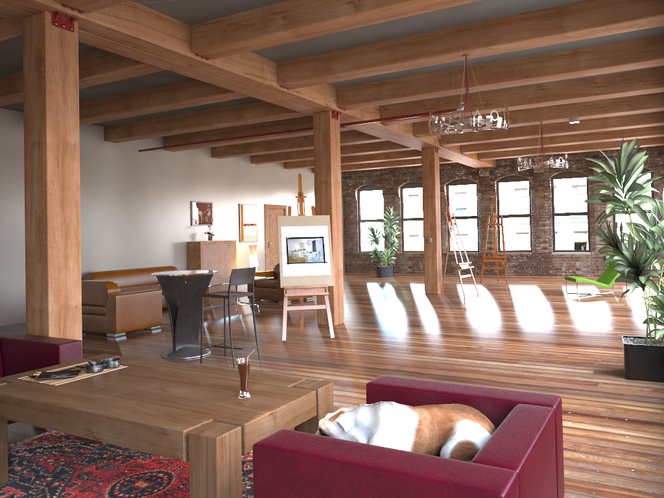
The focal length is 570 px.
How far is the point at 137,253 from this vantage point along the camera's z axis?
11.2 m

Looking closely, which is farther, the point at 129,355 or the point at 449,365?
the point at 129,355

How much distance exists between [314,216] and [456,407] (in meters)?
5.43

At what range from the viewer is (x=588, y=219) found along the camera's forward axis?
15166 mm

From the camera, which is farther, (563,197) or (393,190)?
(393,190)

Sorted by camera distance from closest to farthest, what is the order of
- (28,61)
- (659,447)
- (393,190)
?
1. (659,447)
2. (28,61)
3. (393,190)

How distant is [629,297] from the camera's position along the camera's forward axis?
10703 millimetres

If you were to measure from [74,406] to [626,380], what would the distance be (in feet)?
14.5

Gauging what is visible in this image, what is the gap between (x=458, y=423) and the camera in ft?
7.32

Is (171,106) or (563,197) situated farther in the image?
(563,197)

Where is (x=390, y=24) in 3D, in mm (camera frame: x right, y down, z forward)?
(586, -1973, 5740)

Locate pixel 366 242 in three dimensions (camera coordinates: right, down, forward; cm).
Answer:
(109, 63, 1841)

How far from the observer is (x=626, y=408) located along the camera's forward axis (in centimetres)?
417

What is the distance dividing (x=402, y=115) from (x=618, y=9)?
4.41 meters

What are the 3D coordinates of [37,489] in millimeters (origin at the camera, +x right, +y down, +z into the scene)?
(-1535, 1390, 2992)

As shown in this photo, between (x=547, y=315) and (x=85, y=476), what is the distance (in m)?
7.28

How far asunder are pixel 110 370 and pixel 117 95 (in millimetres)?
5954

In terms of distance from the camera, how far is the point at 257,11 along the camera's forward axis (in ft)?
17.2

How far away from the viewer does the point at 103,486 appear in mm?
3007

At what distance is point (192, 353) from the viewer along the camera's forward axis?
20.6 feet

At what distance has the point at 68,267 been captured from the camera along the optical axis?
14.9ft

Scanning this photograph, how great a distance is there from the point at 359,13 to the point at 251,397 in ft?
10.8

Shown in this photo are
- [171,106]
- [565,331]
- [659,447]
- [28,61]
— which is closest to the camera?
[659,447]
